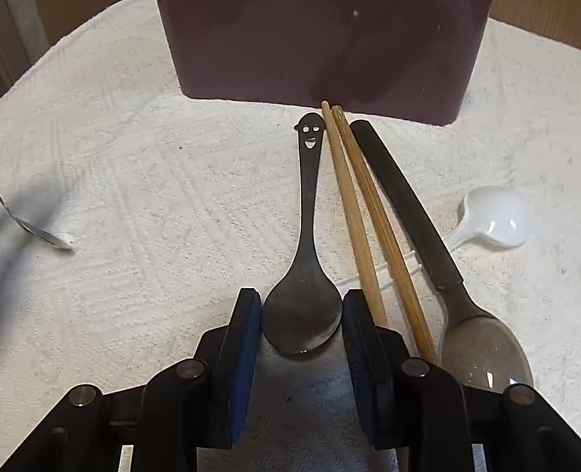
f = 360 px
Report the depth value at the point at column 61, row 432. Its depth is about 0.058 metres.
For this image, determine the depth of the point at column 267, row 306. It's about 0.131 metres away.
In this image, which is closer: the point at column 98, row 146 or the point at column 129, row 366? Pretty sure it's the point at column 129, row 366.
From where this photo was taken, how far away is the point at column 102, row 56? Its depth is about 0.269 metres.
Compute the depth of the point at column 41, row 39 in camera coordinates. That's 0.527 metres.
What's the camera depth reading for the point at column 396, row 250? That's 0.141 metres.
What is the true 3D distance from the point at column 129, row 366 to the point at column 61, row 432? 0.064 metres or so.
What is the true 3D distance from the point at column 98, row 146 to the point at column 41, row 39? ~0.613 metres
